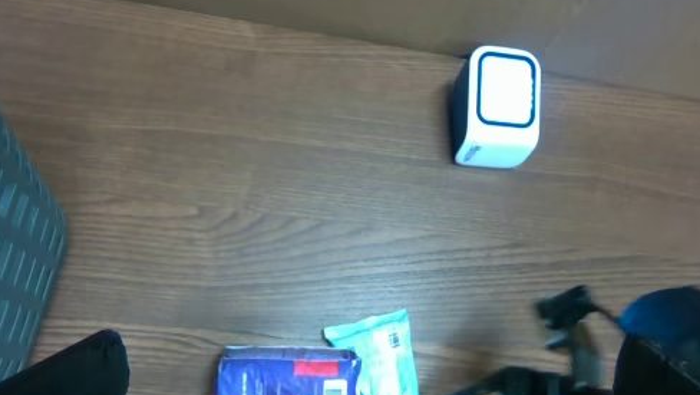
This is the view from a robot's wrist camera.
Between the surface at (654, 351) and the surface at (538, 290), how much farther out is the latter?
a. 44.8 cm b. 17.1 cm c. 72.6 cm d. 27.7 cm
a
checking depth order, the surface at (663, 206) or the surface at (527, 336) nearer the camera?
a. the surface at (663, 206) b. the surface at (527, 336)
b
Guess how far the surface at (674, 79) is from the lens.
a. 30.6 cm b. 64.5 cm
b
Depth of the surface at (475, 312) from the viewer?
a. 84.5 cm b. 50.5 cm c. 30.1 cm d. 141.4 cm
b
i need the depth for the surface at (362, 219)
a. 52.2 cm b. 76.8 cm
a
